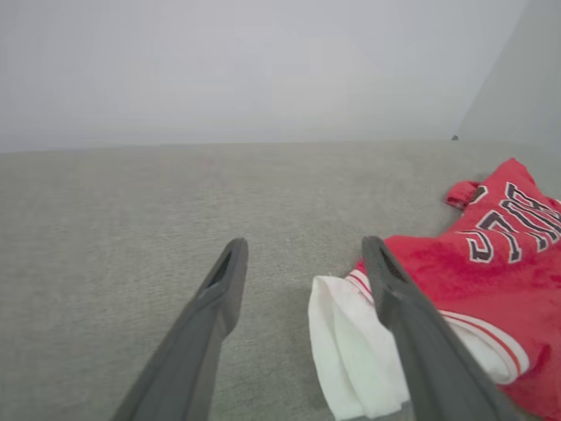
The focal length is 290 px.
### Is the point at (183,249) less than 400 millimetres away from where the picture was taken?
Yes.

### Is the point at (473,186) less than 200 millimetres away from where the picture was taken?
No.

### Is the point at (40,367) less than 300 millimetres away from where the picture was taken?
Yes.

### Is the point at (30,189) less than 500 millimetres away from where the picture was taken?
Yes.

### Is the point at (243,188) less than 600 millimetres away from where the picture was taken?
Yes.

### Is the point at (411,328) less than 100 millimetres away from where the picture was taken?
Yes.

